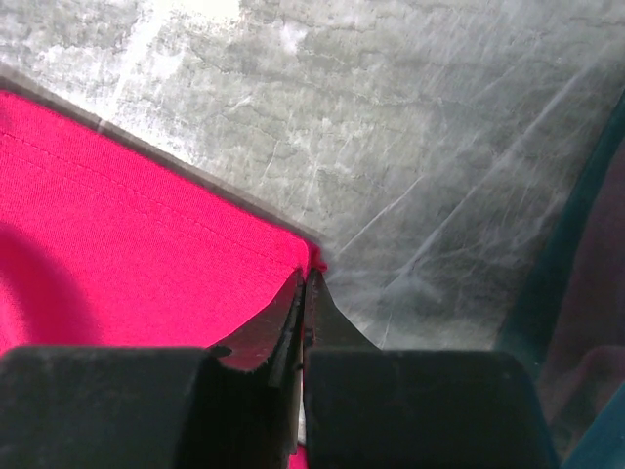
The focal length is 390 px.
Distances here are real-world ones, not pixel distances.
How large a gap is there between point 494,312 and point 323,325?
97 mm

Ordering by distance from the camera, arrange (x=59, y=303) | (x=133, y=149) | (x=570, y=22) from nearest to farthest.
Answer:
(x=570, y=22) → (x=133, y=149) → (x=59, y=303)

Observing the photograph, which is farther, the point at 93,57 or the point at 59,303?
the point at 59,303

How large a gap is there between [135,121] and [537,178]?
137 millimetres

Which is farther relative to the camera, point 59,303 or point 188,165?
point 59,303

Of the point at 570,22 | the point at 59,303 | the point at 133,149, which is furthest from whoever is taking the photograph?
the point at 59,303

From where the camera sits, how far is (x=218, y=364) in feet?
0.13

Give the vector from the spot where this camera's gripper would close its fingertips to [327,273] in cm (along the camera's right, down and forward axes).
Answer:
(0.8, -0.3, 0.1)

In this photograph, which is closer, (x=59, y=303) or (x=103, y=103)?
(x=103, y=103)

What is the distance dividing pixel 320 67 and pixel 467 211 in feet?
0.23

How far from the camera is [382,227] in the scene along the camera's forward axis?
0.14 metres

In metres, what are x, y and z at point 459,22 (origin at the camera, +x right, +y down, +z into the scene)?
(0.040, -0.060, 0.110)

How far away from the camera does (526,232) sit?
0.14m

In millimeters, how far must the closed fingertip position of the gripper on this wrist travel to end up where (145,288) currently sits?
66

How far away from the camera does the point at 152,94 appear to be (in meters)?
0.12

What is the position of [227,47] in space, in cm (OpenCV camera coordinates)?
(-2.8, -5.6, 11.5)

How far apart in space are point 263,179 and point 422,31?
68mm

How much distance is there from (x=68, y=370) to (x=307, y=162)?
0.10 metres

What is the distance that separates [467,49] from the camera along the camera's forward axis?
0.371ft

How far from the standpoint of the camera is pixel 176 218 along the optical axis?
0.14 metres

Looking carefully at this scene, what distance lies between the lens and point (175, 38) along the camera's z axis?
0.12m

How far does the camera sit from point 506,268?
0.481 feet

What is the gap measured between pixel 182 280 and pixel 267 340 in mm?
84

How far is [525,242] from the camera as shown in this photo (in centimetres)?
14.1

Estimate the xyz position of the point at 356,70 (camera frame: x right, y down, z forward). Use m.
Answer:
(0.011, -0.049, 0.117)

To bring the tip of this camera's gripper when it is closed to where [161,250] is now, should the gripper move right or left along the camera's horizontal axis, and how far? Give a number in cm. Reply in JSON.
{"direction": "left", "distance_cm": 5.6}

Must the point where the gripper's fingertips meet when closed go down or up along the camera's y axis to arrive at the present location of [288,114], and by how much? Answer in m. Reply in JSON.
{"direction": "up", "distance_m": 0.056}
